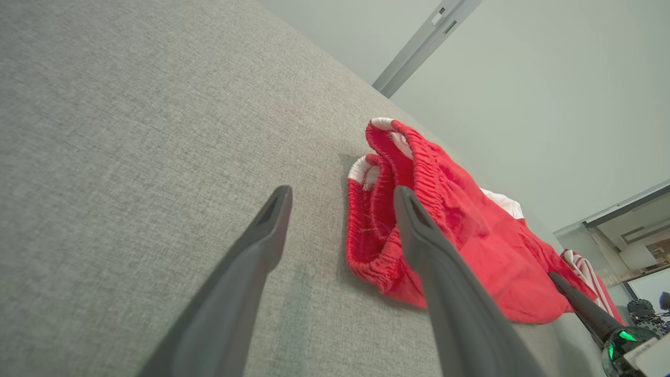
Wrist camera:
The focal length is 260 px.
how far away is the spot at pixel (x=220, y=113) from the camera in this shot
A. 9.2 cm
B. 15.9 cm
B. 15.9 cm

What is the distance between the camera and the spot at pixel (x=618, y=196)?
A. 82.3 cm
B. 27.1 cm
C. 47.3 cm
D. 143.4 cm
A. 82.3 cm

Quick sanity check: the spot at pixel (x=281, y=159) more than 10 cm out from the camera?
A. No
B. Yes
B. Yes

